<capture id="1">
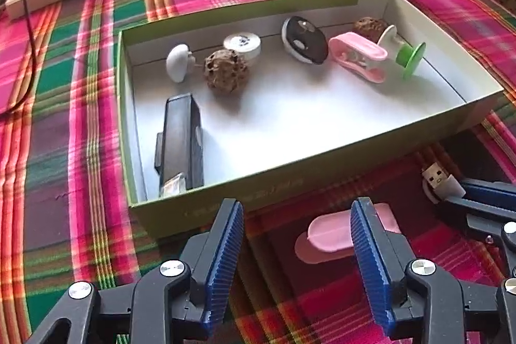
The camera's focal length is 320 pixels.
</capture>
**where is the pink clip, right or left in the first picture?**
right

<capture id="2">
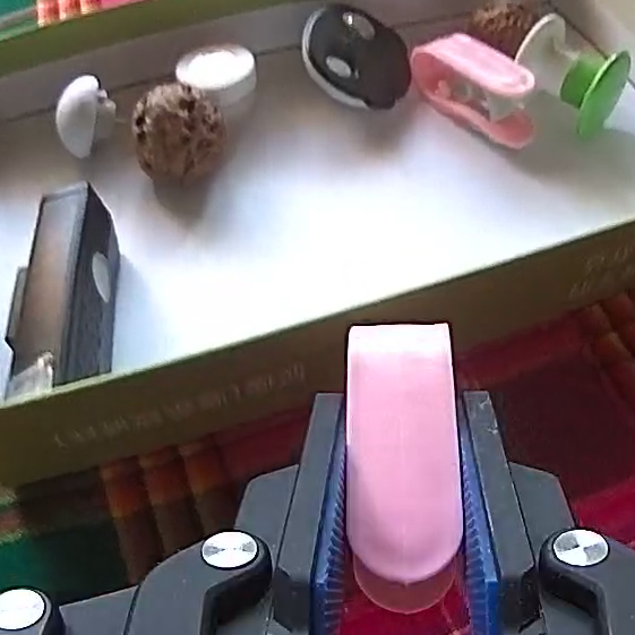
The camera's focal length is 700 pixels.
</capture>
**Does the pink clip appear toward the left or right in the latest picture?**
right

